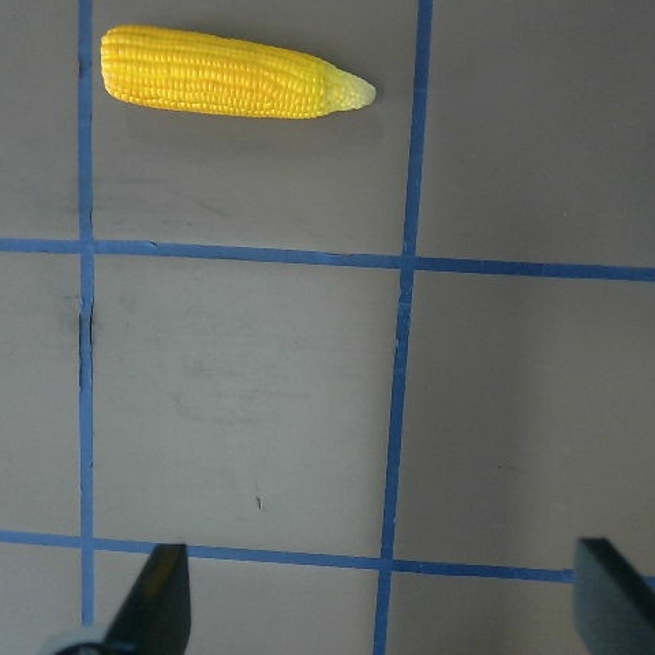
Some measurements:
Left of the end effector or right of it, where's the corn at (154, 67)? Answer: I'm going with left.
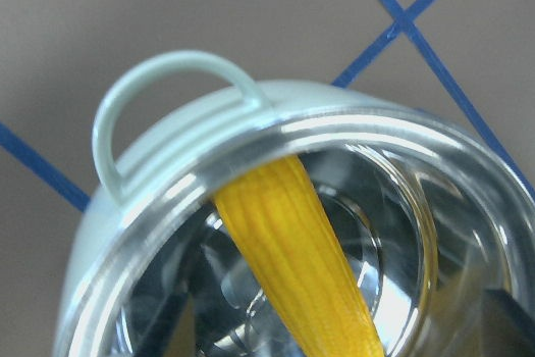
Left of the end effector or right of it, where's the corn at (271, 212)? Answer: I'm going with left.
